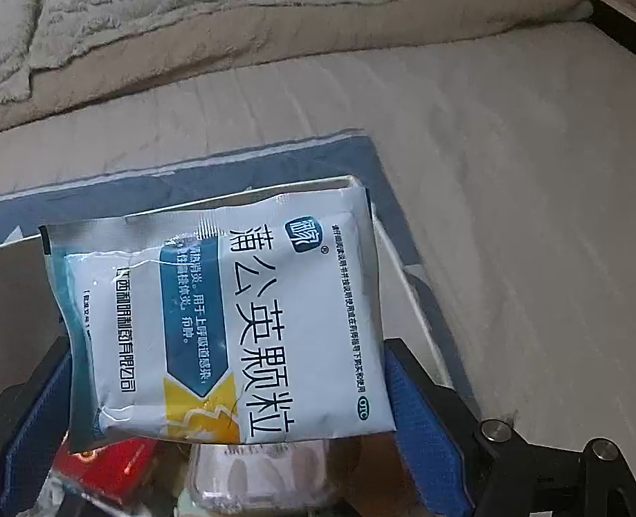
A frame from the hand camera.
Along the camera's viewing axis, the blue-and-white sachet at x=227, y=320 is 101 millimetres out.
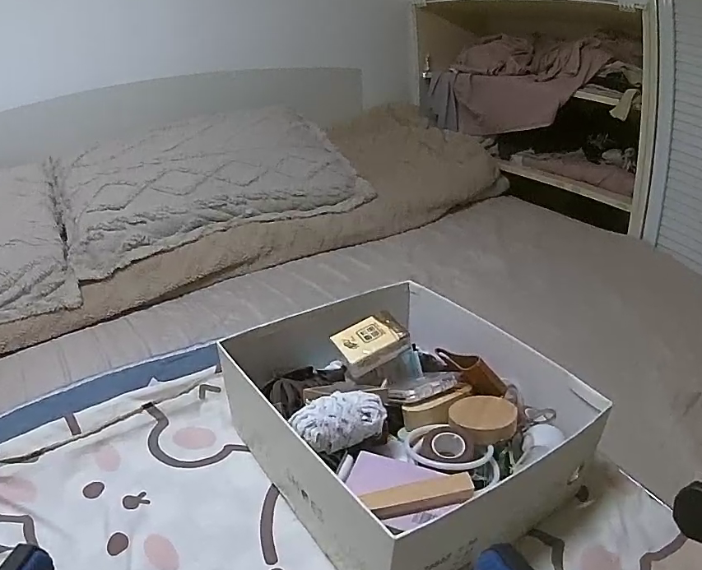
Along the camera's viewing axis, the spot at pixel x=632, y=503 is 428 millimetres out.
